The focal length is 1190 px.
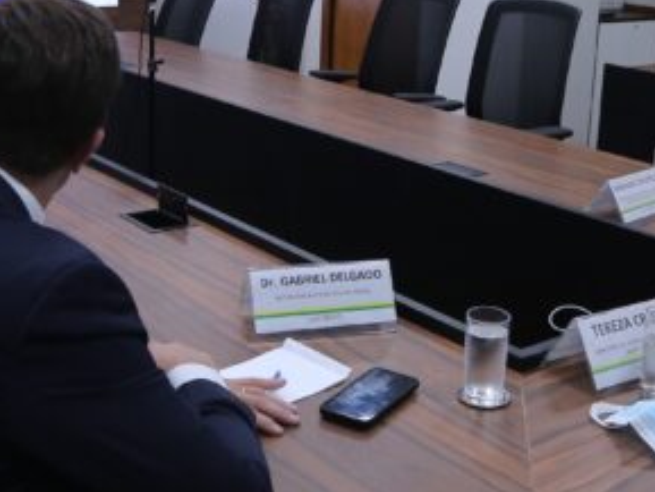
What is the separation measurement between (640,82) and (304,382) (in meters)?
3.86

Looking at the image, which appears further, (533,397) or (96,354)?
(533,397)

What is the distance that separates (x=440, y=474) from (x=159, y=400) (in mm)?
404

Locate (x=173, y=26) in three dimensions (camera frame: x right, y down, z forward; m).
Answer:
(-0.75, -1.08, 5.84)

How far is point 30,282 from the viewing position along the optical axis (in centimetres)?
111

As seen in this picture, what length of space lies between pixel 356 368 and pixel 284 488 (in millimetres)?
370

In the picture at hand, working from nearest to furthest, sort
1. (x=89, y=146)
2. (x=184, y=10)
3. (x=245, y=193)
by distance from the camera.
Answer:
(x=89, y=146), (x=245, y=193), (x=184, y=10)

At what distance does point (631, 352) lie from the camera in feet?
5.51

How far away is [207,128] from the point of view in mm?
3987

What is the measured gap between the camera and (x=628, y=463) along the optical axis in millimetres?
1454

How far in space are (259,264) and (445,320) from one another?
425 millimetres

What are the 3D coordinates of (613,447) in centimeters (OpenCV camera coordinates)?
(36, 25, 149)

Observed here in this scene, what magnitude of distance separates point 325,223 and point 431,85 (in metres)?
1.59

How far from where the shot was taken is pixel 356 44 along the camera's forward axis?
283 inches

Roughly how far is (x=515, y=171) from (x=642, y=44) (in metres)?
4.05

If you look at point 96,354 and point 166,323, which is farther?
point 166,323

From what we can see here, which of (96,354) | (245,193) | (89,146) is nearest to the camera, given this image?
(96,354)

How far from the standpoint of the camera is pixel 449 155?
3177mm

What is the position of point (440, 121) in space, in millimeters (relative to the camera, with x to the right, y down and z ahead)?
(362, -397, 3750)

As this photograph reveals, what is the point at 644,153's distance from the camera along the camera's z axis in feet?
17.0

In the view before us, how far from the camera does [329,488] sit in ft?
4.50

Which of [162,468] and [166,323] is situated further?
[166,323]

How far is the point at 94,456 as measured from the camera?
113cm
